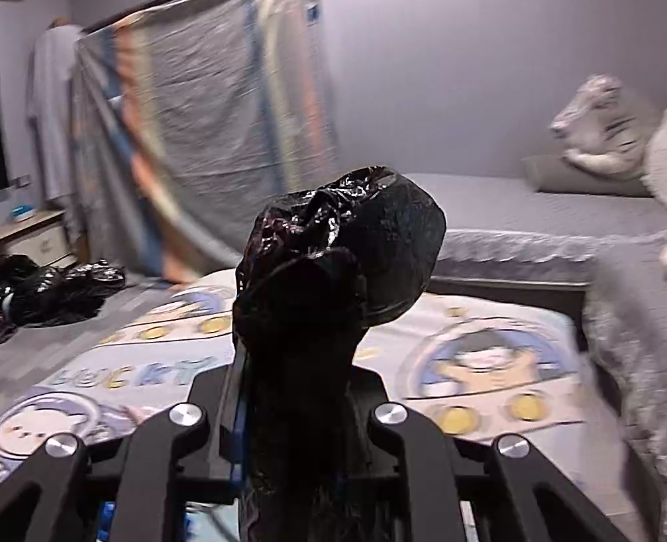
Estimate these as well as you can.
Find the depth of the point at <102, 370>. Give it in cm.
54.5 centimeters
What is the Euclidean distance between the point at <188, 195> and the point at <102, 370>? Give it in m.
1.689 meters
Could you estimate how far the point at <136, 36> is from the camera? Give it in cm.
178.9 centimeters
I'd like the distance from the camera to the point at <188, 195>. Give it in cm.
207.8 centimeters
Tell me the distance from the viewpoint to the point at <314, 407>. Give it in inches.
3.7 inches
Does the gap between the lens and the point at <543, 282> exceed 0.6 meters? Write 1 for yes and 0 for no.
1
